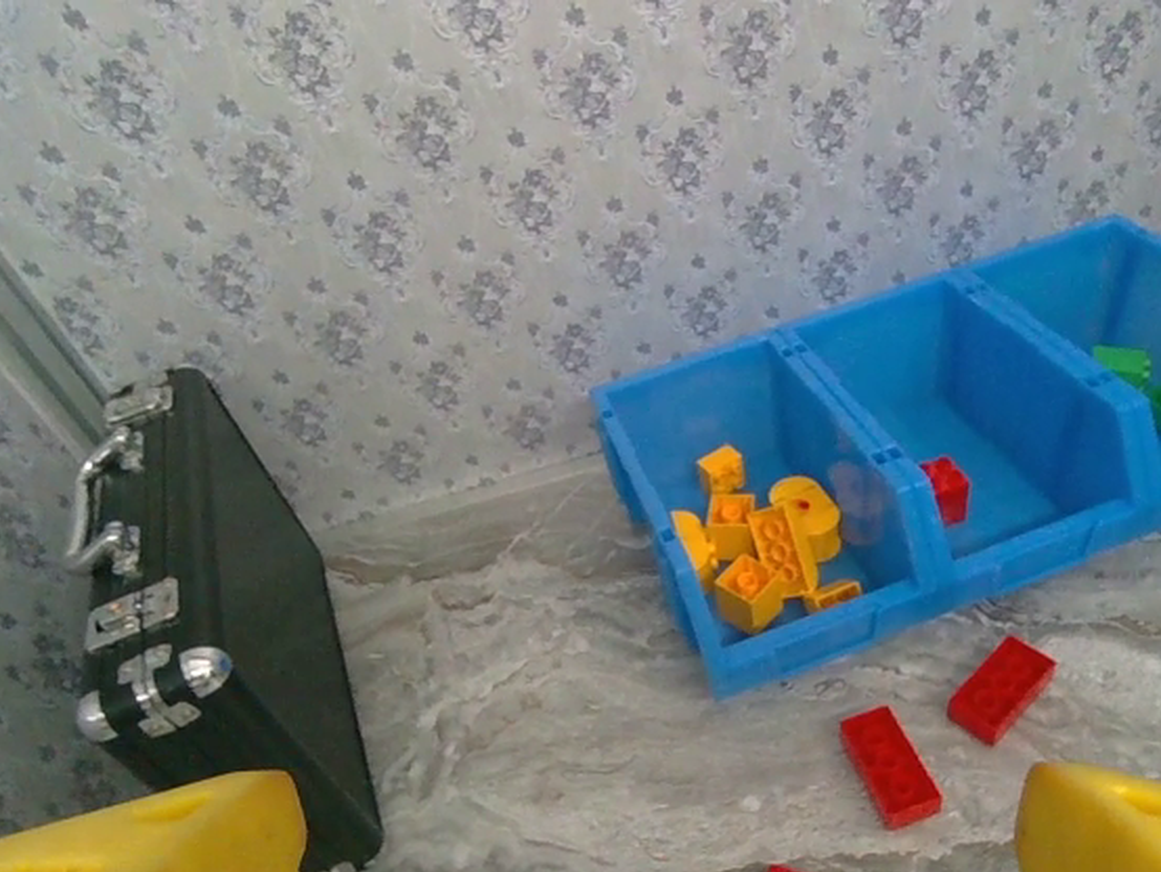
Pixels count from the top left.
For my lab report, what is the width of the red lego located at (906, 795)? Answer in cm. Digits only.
3.4
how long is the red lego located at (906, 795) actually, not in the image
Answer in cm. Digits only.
6.5
